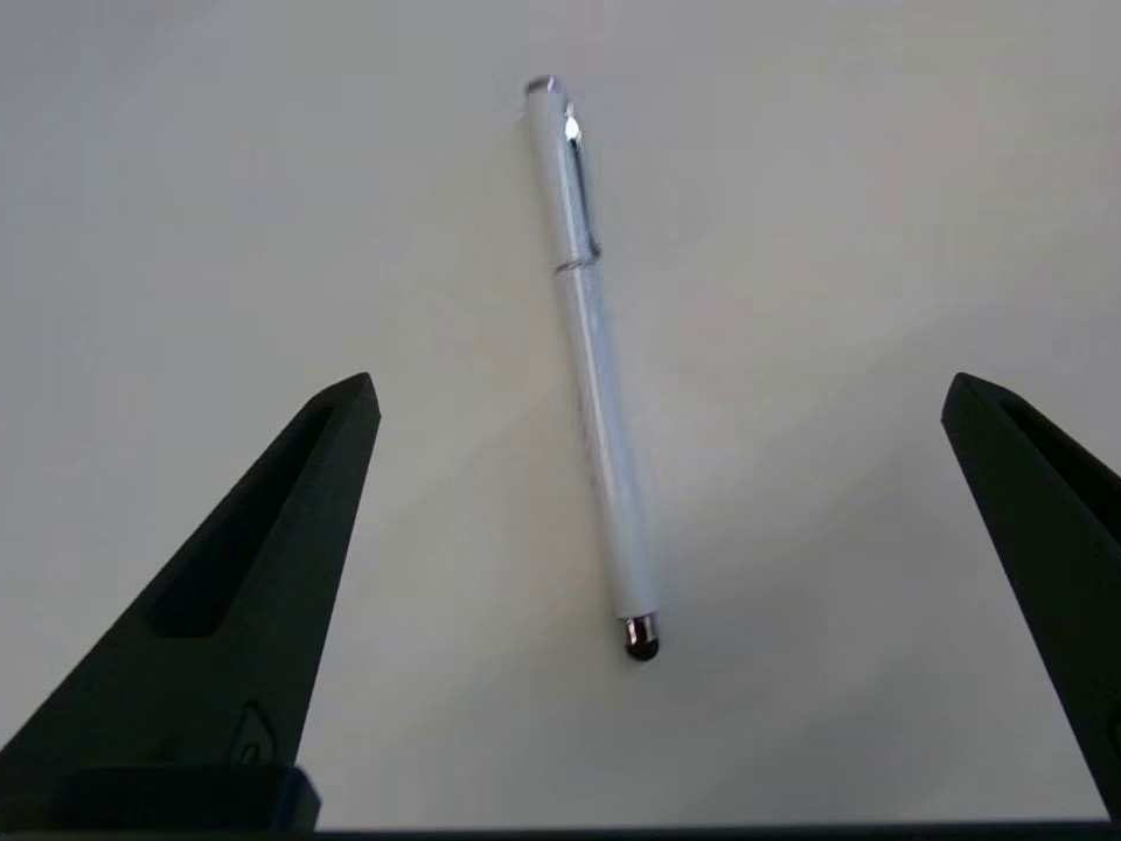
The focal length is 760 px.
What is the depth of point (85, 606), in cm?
19.1
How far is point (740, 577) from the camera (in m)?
0.18
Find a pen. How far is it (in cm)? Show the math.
Location: (592, 352)
Endpoints: (544, 76), (649, 659)
Size in pixels = sqrt((649 - 544)^2 + (659 - 76)^2) = 592 px
Real size: about 14.6 cm
Depth = focal length * real size / size in pixels = 760 * 14.6 / 592 = 18.7 cm
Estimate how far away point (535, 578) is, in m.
0.18
